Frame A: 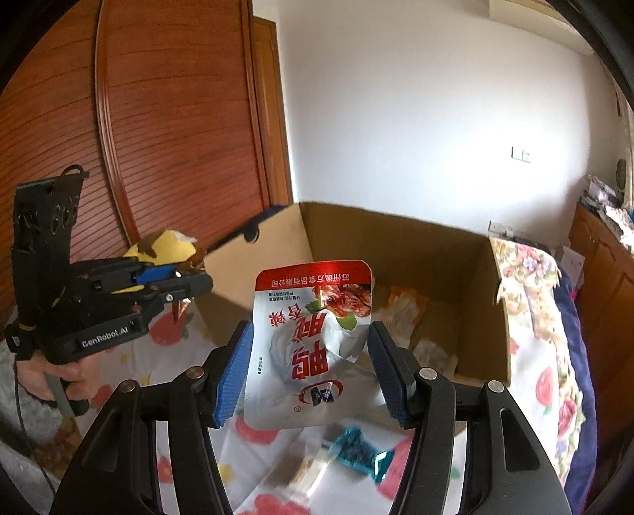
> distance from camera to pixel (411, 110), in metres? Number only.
1.402
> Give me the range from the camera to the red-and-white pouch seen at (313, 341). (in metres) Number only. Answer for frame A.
0.117
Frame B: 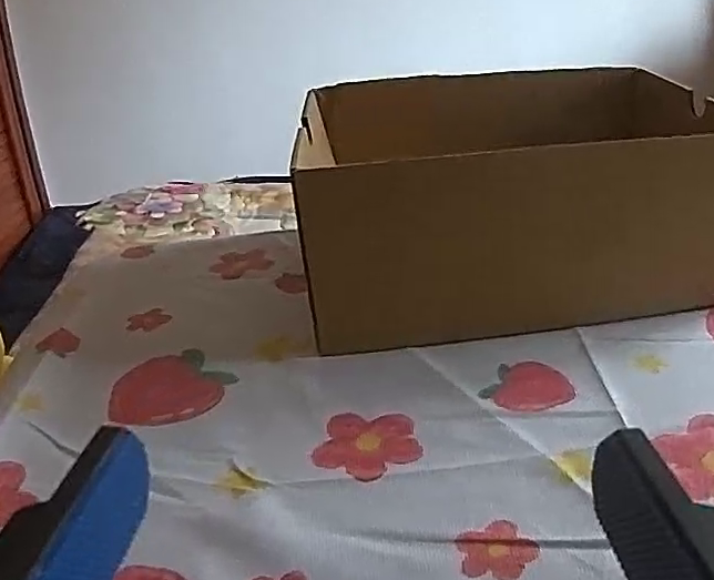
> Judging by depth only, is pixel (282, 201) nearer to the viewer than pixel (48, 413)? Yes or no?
no
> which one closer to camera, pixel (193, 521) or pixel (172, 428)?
pixel (193, 521)
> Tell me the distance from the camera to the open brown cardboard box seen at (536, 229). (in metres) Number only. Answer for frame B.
0.387
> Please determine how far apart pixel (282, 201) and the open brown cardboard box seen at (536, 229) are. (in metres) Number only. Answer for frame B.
1.028
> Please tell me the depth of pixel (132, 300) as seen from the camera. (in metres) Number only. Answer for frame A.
0.121
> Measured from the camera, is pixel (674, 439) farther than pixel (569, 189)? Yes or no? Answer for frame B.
no
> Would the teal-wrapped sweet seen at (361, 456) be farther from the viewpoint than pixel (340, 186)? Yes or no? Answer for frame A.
no
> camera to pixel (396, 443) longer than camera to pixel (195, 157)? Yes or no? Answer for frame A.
no
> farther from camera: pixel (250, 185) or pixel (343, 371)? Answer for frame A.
pixel (250, 185)
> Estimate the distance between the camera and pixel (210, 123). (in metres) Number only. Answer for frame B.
2.166
